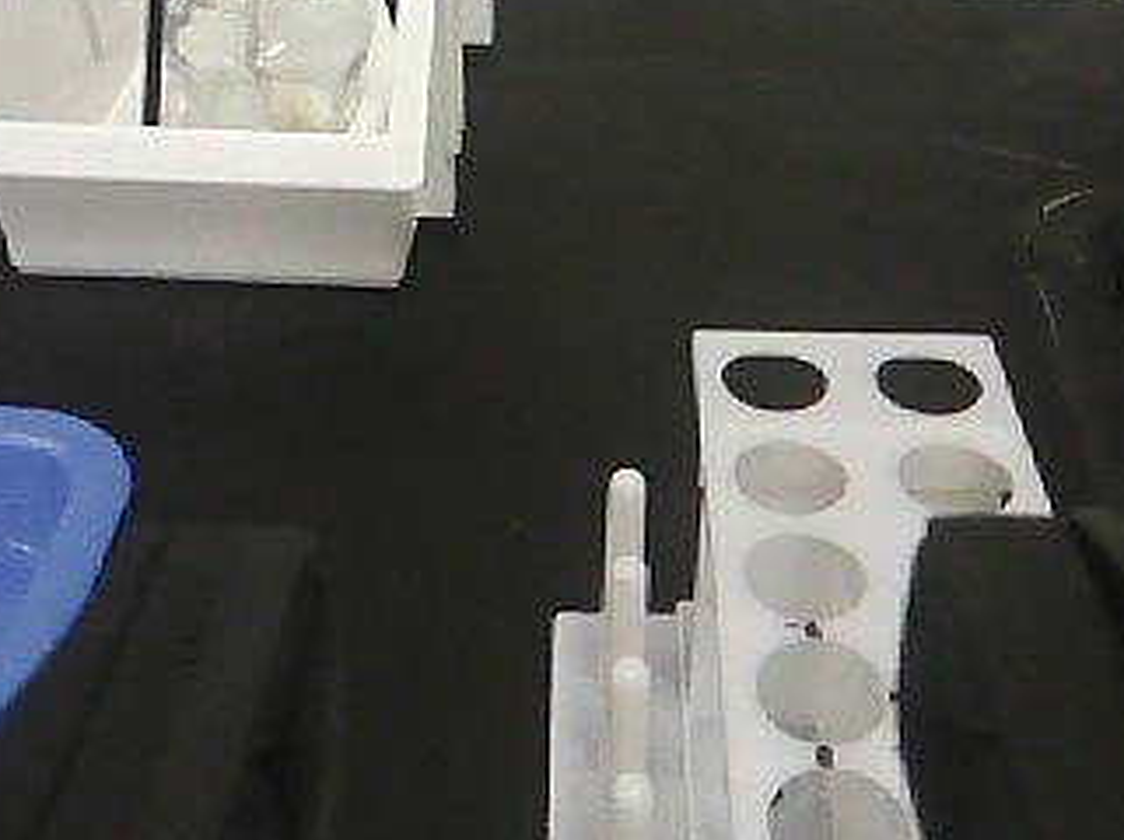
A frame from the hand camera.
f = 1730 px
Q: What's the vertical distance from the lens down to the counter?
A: 0.335 meters
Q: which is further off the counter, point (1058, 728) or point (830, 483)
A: point (1058, 728)
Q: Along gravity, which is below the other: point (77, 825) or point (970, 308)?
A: point (970, 308)
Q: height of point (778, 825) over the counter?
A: 0.096 meters
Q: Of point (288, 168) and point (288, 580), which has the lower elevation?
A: point (288, 168)
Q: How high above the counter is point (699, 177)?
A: 0.000 meters
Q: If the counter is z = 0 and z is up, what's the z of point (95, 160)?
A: 0.059 meters
